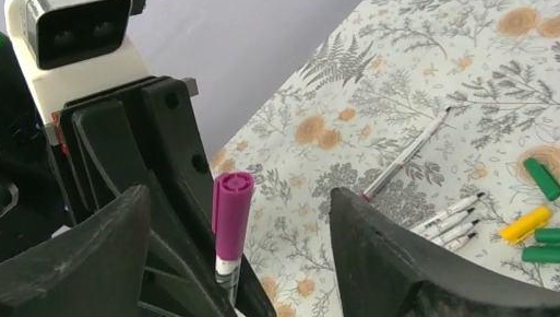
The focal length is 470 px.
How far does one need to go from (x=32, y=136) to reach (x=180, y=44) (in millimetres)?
422

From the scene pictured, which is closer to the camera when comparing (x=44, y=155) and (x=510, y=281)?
(x=510, y=281)

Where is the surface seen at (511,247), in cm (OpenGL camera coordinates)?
(18.8, -7.2, -40.5)

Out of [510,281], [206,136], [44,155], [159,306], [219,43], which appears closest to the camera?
[510,281]

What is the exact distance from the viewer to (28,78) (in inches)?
8.10

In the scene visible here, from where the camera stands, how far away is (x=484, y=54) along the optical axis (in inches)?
20.74

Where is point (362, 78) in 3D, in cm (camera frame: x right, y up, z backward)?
(10.6, 10.5, -62.1)

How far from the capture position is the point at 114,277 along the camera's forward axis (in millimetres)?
103

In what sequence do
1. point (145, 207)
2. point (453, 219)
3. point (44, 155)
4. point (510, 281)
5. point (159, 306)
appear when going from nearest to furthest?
point (510, 281), point (145, 207), point (159, 306), point (44, 155), point (453, 219)

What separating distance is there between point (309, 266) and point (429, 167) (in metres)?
0.161

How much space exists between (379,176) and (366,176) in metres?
0.020

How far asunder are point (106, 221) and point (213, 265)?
0.107 meters

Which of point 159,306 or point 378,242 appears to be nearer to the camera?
point 378,242

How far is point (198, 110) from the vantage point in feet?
2.408

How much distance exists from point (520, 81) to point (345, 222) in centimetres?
43.0

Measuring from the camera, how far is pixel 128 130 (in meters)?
0.208

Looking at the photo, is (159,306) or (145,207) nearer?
(145,207)

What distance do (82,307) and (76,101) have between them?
0.503 feet

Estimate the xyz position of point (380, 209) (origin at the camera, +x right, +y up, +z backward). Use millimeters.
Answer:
(102, -52, -501)

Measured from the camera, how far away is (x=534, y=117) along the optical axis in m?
0.455

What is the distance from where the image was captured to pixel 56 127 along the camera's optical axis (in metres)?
0.206

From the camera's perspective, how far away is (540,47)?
1.603ft

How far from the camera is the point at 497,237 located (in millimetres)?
417
